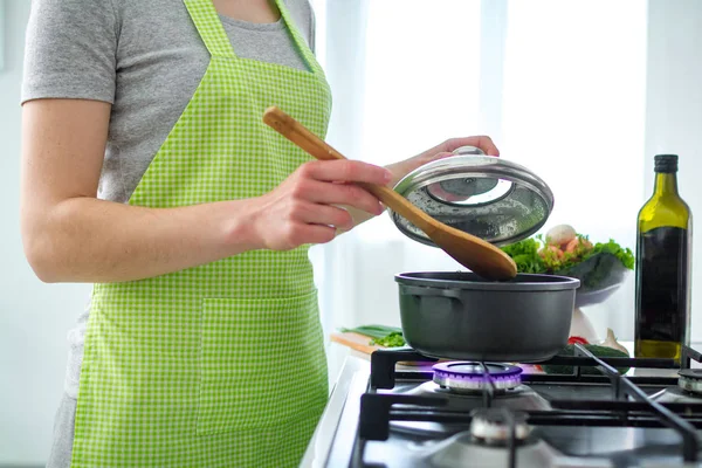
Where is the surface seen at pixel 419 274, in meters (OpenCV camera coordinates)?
(0.09, 0.05, 0.89)

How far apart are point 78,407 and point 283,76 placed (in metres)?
0.50

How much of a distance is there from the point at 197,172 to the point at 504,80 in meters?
1.99

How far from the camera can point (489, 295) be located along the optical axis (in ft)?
2.37

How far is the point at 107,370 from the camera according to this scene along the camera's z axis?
87 centimetres

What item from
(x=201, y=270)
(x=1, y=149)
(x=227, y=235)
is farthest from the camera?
(x=1, y=149)

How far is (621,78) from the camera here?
2.66 metres

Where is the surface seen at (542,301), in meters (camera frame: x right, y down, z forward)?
(0.20, 0.07, 0.73)

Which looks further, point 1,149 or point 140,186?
point 1,149

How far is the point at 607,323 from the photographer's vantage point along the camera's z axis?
265cm

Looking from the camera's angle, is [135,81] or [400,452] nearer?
[400,452]

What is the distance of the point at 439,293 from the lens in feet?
2.43

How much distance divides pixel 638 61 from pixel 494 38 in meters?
0.55

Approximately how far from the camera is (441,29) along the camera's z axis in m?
2.63

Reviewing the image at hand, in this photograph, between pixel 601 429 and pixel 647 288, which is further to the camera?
pixel 647 288

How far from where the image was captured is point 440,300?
2.44 feet

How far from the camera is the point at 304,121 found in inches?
40.0

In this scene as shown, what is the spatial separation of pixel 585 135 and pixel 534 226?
6.22 feet

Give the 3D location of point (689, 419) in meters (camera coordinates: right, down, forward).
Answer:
(0.32, 0.18, 0.67)

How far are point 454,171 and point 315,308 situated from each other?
1.15ft

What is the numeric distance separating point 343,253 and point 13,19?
1.47m

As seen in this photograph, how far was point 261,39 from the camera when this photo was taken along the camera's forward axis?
1010mm

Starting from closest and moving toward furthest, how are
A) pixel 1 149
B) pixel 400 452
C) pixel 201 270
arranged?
1. pixel 400 452
2. pixel 201 270
3. pixel 1 149
